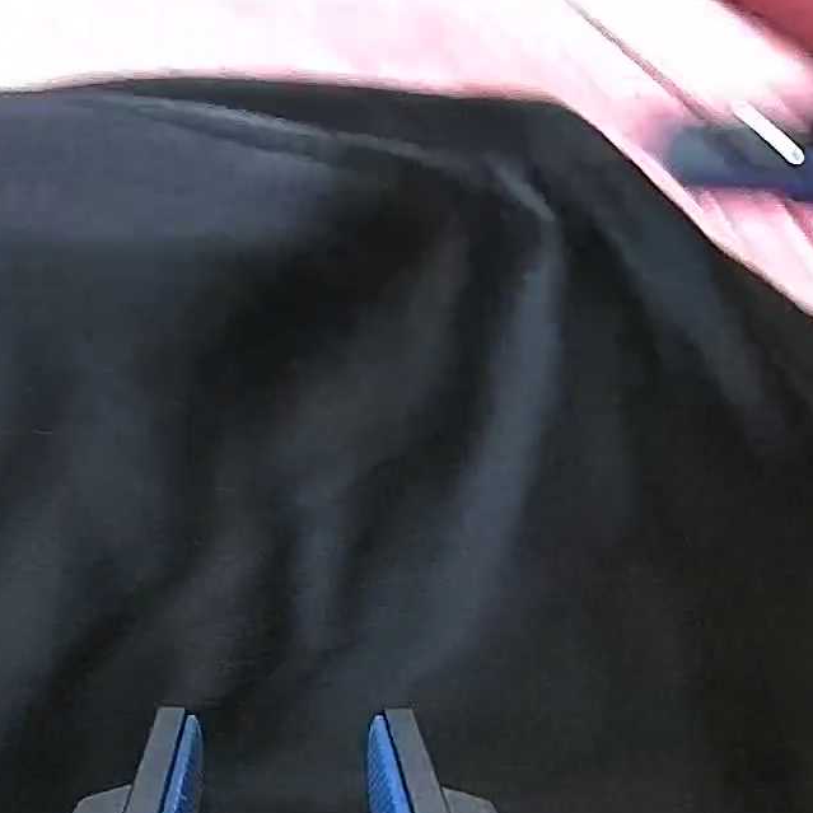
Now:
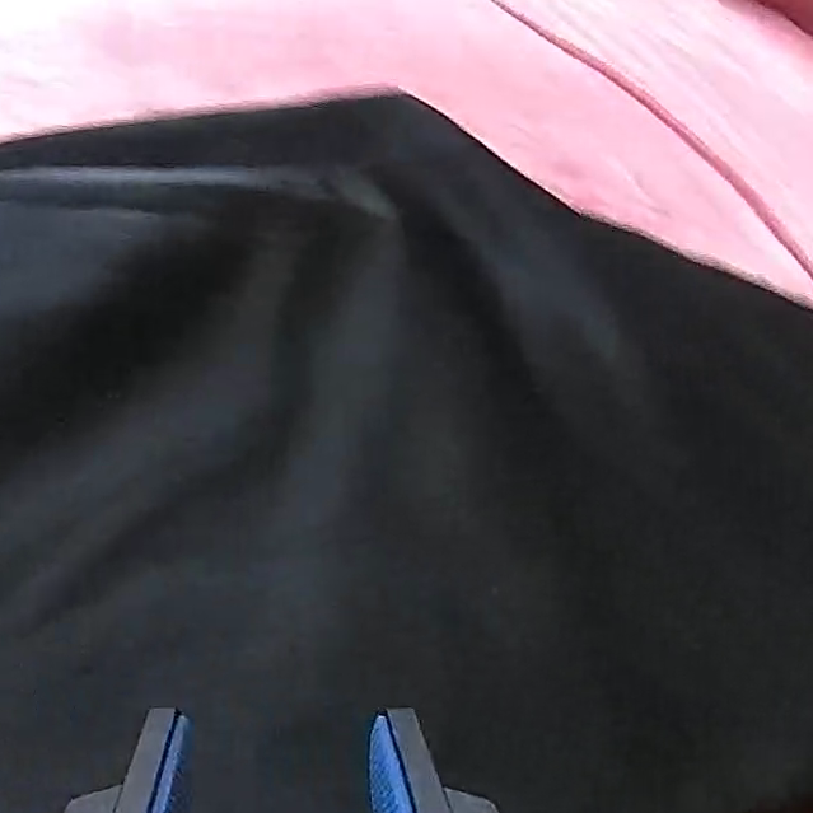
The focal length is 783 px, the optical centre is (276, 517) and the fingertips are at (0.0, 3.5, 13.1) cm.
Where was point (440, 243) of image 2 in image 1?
[594, 249]
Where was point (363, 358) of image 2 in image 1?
[523, 348]
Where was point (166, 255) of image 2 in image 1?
[349, 211]
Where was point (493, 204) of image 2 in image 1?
[641, 219]
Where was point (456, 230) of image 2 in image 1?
[608, 239]
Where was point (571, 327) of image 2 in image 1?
[700, 349]
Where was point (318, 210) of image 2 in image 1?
[480, 196]
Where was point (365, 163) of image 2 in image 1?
[521, 159]
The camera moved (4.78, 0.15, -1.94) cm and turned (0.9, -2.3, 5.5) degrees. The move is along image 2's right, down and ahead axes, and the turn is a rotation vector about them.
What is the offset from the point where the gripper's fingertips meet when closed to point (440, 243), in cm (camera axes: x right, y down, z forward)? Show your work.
Match in image 1: (594, 249)
Lens distortion: too large to triangulate
Depth ≈ 26.3 cm
Right of the camera ≈ 5.9 cm
Down from the camera ≈ -9.8 cm
From the fingertips = (right, down, depth) - fingertips = (5.9, -9.8, 26.3) - (0.0, 3.5, 13.1) = (5.9, -13.3, 13.2) cm
Would closing now pinch that exact spot? no
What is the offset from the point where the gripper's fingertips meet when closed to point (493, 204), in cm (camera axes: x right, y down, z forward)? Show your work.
Match in image 1: (641, 219)
Lens distortion: too large to triangulate
Depth ≈ 28.0 cm
Right of the camera ≈ 8.5 cm
Down from the camera ≈ -12.3 cm
From the fingertips = (right, down, depth) - fingertips = (8.5, -12.3, 28.0) - (0.0, 3.5, 13.1) = (8.5, -15.8, 14.9) cm
Would closing now pinch that exact spot? no
